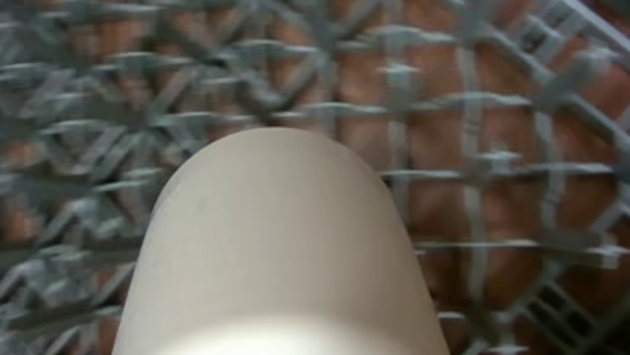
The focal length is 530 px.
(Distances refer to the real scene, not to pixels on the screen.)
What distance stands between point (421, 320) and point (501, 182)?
0.212m

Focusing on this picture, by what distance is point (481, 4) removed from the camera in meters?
0.285

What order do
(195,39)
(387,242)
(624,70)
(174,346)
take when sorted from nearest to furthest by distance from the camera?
1. (174,346)
2. (387,242)
3. (624,70)
4. (195,39)

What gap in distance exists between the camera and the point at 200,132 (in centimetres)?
30.5

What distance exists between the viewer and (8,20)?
327 millimetres

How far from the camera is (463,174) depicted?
28.5 cm

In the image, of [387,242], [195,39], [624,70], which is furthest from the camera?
[195,39]

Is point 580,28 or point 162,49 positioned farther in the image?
point 162,49

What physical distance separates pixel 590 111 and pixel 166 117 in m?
0.230

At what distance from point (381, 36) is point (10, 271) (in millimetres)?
268

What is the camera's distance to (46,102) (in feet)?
1.049

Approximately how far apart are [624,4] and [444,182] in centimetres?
11.6

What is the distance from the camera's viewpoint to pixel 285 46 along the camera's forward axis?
304 mm

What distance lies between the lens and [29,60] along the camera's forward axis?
32.3 centimetres

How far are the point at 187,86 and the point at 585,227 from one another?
0.229 meters

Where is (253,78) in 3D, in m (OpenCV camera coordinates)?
(-0.036, -0.057, 0.305)

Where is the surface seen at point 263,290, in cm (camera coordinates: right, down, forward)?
(-0.8, 1.7, 7.7)

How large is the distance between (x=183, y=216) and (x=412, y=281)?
0.044 metres

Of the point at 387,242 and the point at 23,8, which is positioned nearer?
the point at 387,242

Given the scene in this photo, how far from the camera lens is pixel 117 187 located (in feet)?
1.020

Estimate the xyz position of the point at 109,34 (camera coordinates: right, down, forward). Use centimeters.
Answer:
(-12.7, -8.8, 31.9)

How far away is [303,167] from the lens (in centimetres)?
10.5

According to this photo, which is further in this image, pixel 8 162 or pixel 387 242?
pixel 8 162
